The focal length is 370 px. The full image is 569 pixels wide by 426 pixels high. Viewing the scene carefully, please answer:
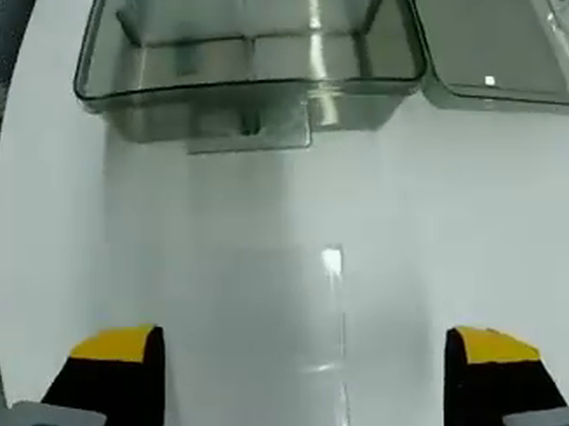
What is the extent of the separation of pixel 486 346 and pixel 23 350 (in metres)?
0.185

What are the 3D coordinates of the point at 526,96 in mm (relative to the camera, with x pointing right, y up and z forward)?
(94, 43, 115)

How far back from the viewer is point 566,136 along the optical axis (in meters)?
0.154

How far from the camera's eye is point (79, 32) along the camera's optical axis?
6.24 inches

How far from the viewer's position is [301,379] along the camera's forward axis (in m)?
0.136

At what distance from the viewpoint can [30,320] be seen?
0.446ft

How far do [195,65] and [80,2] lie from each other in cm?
9.2

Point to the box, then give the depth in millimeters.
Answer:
[254,30], 156 millimeters

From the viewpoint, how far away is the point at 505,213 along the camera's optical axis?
0.147 m

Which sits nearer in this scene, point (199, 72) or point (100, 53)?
point (100, 53)

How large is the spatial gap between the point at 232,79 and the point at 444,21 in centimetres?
9.7

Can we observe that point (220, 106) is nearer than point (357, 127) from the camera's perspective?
Yes

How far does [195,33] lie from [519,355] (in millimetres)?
175

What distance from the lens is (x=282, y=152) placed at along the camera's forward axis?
0.150 metres

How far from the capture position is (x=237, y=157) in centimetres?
14.9

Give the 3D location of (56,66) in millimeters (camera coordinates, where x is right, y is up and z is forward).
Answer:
(-121, 72, 155)

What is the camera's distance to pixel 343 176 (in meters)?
0.149
